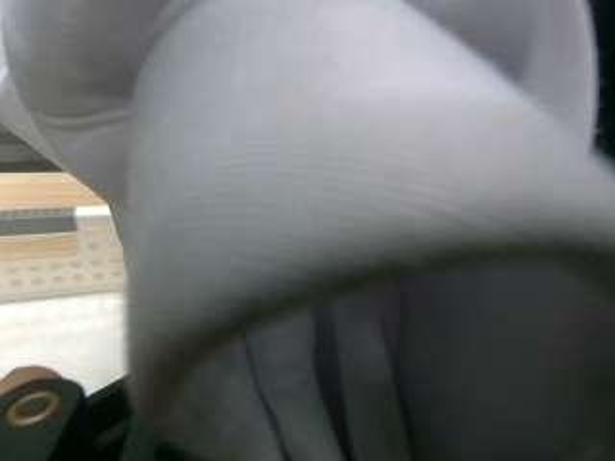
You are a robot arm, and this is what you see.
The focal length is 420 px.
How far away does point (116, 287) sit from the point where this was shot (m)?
0.325
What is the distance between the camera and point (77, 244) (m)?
0.293
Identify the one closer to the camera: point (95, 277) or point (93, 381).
point (93, 381)
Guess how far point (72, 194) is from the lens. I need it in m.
0.395
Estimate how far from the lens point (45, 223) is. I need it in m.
0.274
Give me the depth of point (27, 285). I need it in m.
0.295
